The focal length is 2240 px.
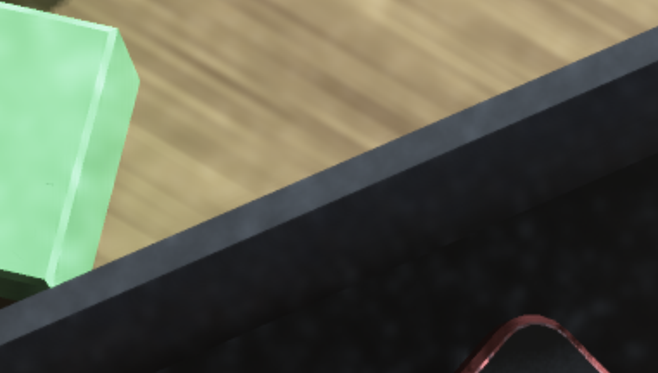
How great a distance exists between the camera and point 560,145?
368mm

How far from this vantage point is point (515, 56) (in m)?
0.45

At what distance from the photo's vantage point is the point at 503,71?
17.55 inches

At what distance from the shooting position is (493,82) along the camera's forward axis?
445 mm

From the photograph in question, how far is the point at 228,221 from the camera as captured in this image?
0.32 metres

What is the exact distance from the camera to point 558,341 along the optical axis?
1.291 feet
